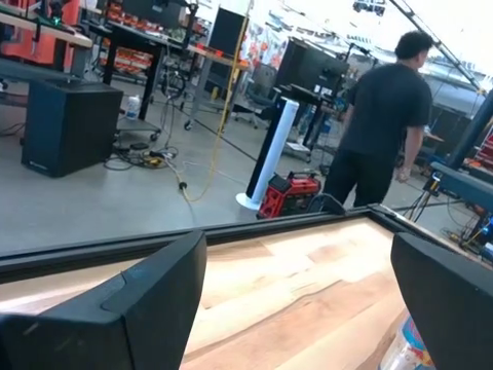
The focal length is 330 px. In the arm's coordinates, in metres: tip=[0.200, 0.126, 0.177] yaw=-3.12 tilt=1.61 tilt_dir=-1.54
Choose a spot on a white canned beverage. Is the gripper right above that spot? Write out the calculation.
White canned beverage: pixel (407, 355)
Where the gripper would land: below the image
Error right in the image: about 0.168 m
Error up in the image: about 0.137 m
Image right, in the arm's axes = (cos(yaw), sin(yaw)) = (cos(-3.12), sin(-3.12)) = (-1.000, -0.022)
Image up, in the arm's axes = (-sin(yaw), cos(yaw)) = (0.022, -1.000)
Move = error right * image right + error up * image up = 0.168 * (-1.000, -0.022) + 0.137 * (0.022, -1.000) = (-0.165, -0.141) m
Target = tip + move = (0.200, 0.126) + (-0.165, -0.141) = (0.035, -0.015) m
Distance to move = sqrt((-0.165)^2 + (-0.141)^2) = 0.217 m
Lined up (within 0.02 m)? 0.217 >= 0.02, so no
